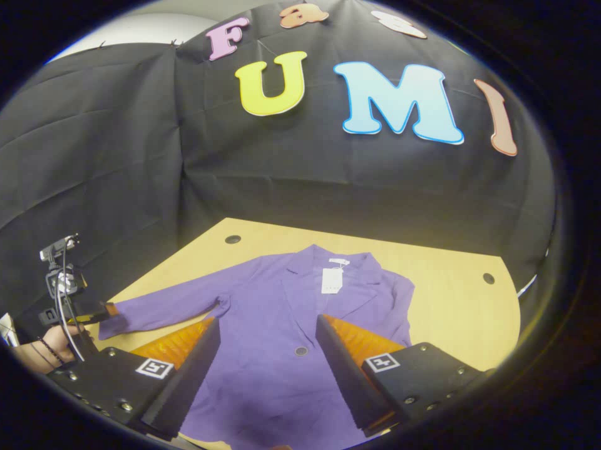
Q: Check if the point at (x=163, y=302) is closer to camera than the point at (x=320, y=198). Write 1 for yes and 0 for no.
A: 1
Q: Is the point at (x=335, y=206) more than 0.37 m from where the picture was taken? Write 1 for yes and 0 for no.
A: 1
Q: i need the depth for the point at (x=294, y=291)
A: 0.400 m.
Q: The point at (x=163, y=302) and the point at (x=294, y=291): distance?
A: 0.278 m.
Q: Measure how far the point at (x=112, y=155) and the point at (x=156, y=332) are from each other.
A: 0.828 m.
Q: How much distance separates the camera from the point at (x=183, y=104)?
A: 0.677 m.
